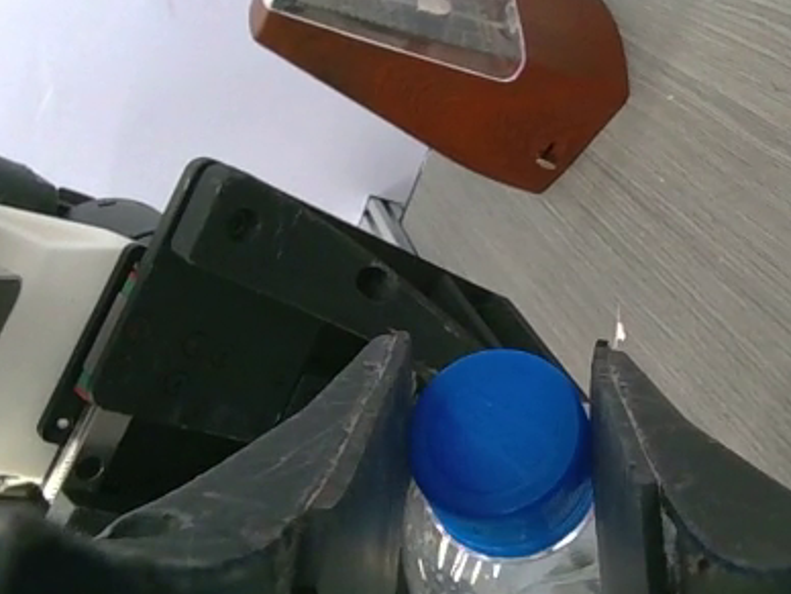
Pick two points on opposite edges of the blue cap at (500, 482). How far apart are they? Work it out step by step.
Actual size ~ 3.1 cm
Opposite edges: (500, 350), (500, 556)
Apparent size = 556 - 350 = 206 px
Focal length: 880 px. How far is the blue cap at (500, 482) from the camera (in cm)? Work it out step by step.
Distance = focal length * actual size / apparent size = 880 * 3.1 / 206 = 13.2 cm
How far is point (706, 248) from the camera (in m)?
0.424
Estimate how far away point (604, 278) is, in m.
0.490
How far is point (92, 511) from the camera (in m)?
0.203
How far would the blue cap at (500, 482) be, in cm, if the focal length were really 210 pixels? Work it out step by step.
Distance = focal length * actual size / apparent size = 210 * 3.1 / 206 = 3.2 cm
